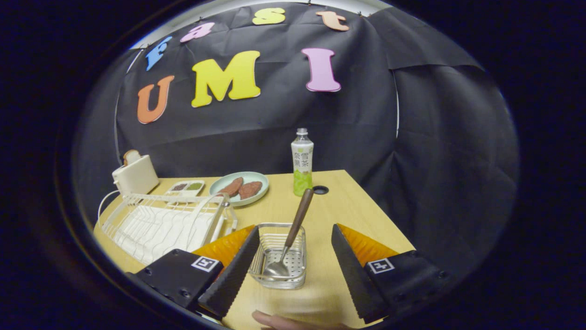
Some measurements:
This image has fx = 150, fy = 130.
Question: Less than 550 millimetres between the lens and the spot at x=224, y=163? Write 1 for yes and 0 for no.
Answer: 0

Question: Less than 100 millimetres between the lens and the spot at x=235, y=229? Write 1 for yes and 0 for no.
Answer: 0

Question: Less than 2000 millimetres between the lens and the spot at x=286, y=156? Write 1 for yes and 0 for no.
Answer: 1

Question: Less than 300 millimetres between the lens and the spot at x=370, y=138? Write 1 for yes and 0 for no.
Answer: 0

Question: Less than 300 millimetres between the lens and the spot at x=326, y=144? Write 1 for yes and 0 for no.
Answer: 0

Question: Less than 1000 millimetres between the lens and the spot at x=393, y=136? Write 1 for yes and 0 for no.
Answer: 1

